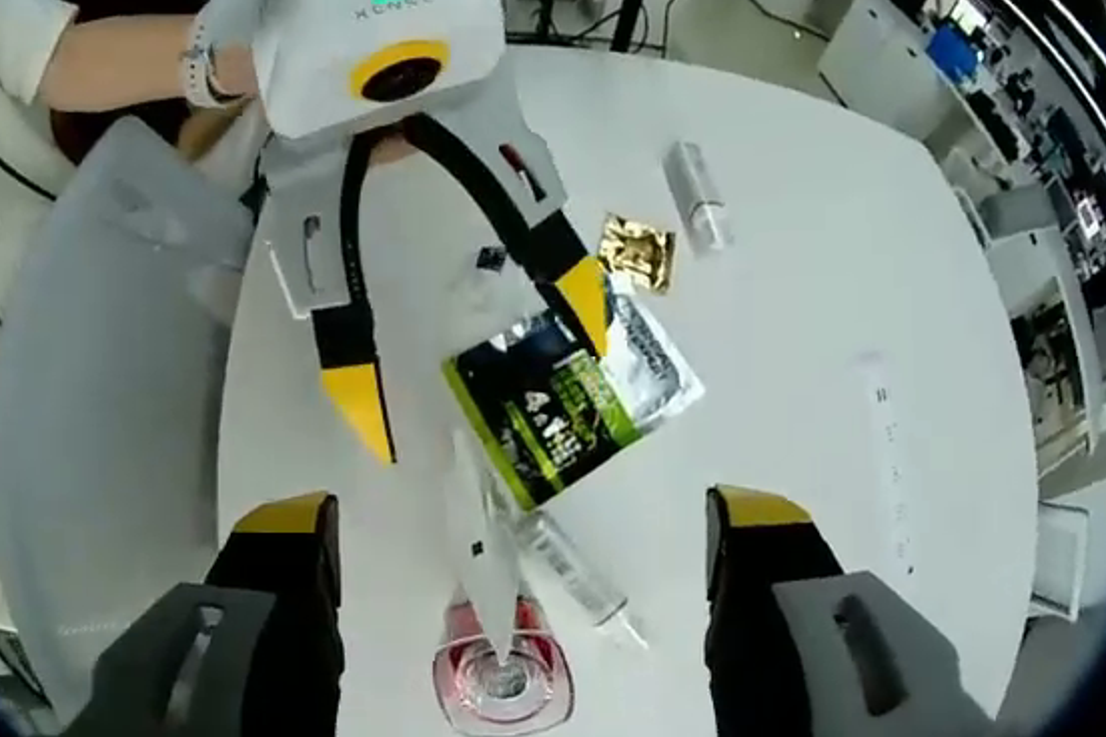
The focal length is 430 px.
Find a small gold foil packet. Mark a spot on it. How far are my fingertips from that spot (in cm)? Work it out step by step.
Where the fingertips would meet: at (558, 483), depth ≈ 12.8 cm
Small gold foil packet: at (636, 249), depth ≈ 34.9 cm
Ahead = object depth - fingertip depth = 34.9 - 12.8 = 22.1 cm
Right of the fingertips ≈ 8.5 cm
Down from the fingertips ≈ -10.7 cm
Distance = √(ahead² + right² + down²) = √(22.1² + 8.5² + (-10.7)²) = 26.0 cm
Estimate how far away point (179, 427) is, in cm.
25.3
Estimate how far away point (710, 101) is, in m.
0.465
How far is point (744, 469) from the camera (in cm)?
27.6
